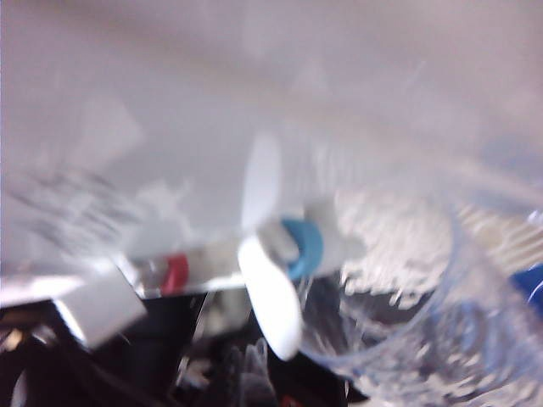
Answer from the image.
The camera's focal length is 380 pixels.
[request] Suppose you drive the end effector forward by 200 millimetres. Would you still come up short of the red-collared tap near (175, 274)? Return a boolean.
[reply] false
[request] Is the red-collared tap near (175, 274) to the gripper's left or to its right?
[reply] left
